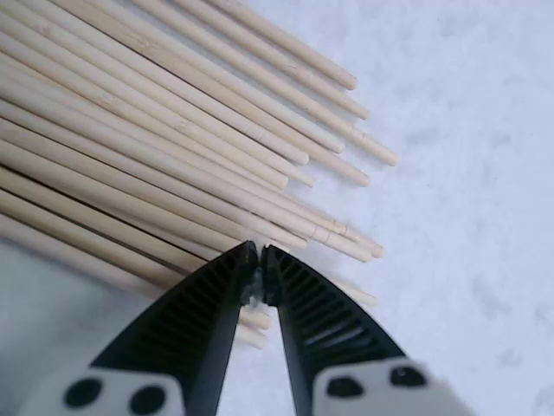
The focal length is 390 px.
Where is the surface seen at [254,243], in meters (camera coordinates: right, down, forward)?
(-0.010, 0.012, 0.133)

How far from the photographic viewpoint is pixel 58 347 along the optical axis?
0.129 m

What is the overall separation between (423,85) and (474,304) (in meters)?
0.112

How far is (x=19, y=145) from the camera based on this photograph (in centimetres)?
12.8

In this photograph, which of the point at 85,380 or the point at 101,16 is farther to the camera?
the point at 101,16

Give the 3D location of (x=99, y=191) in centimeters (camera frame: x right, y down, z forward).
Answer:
(-6.4, -0.6, 13.5)

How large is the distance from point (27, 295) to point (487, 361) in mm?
205

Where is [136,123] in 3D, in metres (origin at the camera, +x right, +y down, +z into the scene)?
(-0.054, -0.031, 0.143)

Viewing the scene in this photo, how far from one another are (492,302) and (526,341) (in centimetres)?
3.0

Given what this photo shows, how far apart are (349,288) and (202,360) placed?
3.65 inches

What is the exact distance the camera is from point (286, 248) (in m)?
0.159

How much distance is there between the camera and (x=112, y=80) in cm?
14.1

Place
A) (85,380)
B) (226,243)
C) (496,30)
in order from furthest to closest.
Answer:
(496,30), (226,243), (85,380)

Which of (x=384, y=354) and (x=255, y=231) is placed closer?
(x=384, y=354)

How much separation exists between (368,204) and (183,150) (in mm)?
86

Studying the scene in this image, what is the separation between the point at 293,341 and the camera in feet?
0.306

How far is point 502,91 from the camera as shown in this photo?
0.686 feet

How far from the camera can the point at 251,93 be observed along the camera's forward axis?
15.9 cm

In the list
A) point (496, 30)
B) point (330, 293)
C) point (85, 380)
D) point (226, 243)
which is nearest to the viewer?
point (85, 380)

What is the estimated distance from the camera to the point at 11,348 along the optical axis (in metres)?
0.125

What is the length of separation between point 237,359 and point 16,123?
114 millimetres

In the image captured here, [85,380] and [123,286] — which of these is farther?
[123,286]

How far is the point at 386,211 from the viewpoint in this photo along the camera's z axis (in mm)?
184
